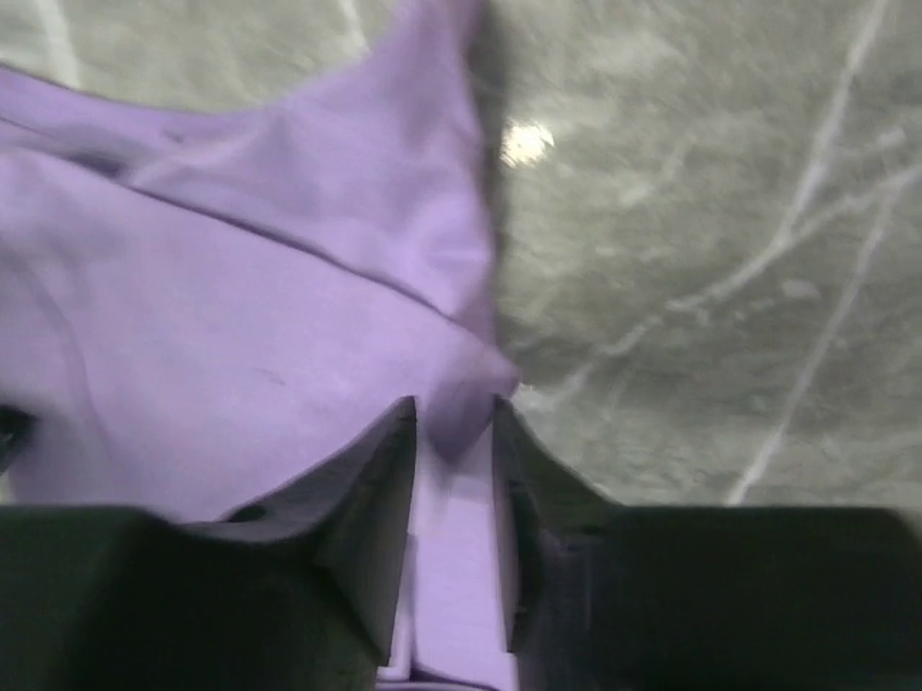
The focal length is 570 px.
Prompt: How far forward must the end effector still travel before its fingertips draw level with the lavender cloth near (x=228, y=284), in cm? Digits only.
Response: 4.9

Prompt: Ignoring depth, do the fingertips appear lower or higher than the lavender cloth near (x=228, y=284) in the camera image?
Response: lower

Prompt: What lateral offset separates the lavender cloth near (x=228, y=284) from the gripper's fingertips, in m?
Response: left: 0.074

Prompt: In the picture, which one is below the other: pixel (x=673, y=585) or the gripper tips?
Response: pixel (x=673, y=585)

